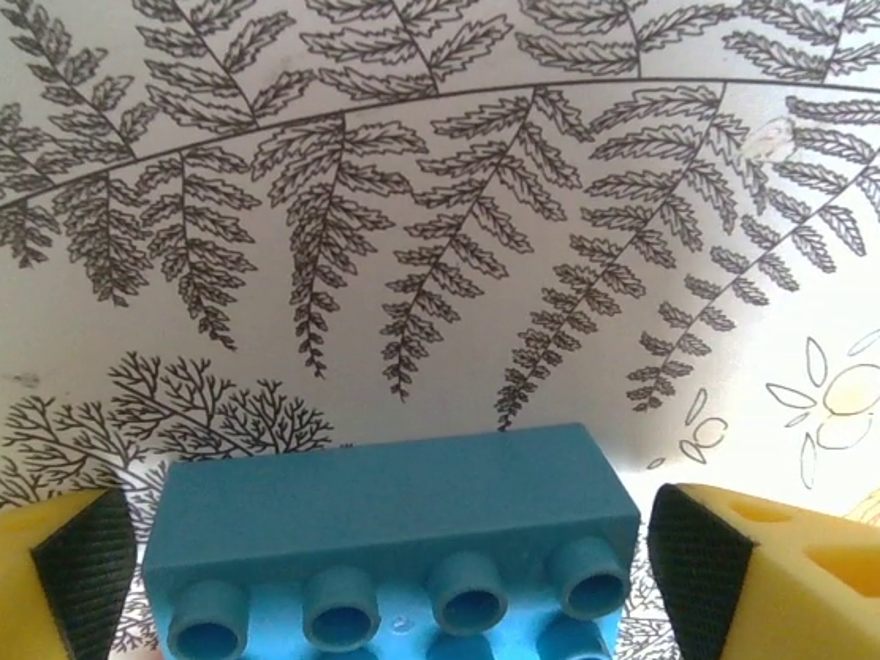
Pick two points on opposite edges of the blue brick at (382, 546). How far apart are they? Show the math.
Real size ≈ 6.2 cm
Endpoints: (147, 546), (633, 546)
Apparent size = 633 − 147 = 486 px
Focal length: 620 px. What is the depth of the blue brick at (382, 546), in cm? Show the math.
Depth = focal length × real size ÷ apparent size = 620 × 6.2 ÷ 486 = 7.9 cm
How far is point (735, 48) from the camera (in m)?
0.074
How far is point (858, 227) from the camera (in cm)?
8.7
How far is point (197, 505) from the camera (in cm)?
8.2
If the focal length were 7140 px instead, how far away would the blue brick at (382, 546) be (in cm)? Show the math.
Depth = focal length × real size ÷ apparent size = 7140 × 6.2 ÷ 486 = 91.1 cm
